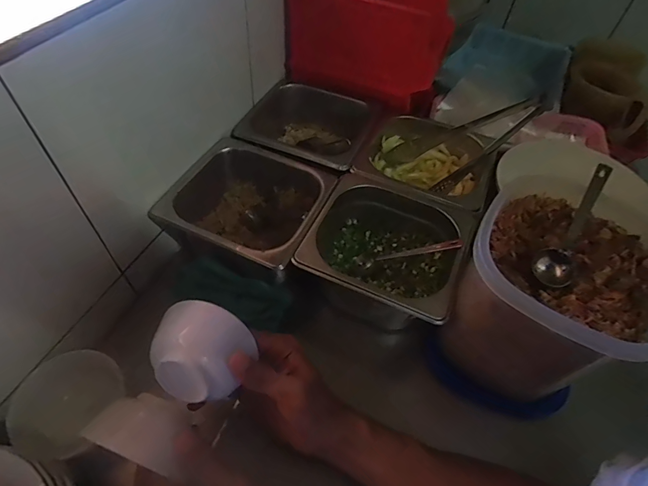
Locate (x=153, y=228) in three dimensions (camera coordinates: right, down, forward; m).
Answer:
(-0.204, -0.017, 0.476)

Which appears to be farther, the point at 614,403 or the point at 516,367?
the point at 614,403

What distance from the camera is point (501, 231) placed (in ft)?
1.246

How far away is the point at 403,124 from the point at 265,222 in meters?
0.254

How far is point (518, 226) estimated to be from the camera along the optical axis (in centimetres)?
39.3

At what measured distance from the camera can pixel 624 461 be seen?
0.321 m

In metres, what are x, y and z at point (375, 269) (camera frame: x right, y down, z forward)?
(0.067, 0.034, 0.515)

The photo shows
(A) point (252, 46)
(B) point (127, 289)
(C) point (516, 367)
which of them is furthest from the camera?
(A) point (252, 46)

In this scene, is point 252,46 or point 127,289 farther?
point 252,46

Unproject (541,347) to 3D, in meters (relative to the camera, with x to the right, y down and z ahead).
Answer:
(0.220, 0.105, 0.401)

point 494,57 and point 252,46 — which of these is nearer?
point 252,46

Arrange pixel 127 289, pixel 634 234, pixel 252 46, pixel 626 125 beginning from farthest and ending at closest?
pixel 626 125, pixel 252 46, pixel 127 289, pixel 634 234

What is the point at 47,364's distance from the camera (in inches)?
15.36

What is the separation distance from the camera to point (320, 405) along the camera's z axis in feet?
1.107

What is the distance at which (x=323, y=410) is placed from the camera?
33.8 cm

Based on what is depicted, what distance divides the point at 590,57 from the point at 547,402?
65.6cm

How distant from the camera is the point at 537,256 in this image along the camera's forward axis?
0.375m

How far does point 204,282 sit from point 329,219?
179 millimetres

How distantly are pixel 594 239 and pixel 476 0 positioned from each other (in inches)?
21.93

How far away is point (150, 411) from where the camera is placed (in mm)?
313

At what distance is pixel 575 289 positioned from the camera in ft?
1.149

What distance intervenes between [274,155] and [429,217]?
0.718 feet

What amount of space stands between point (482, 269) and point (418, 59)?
0.344 metres
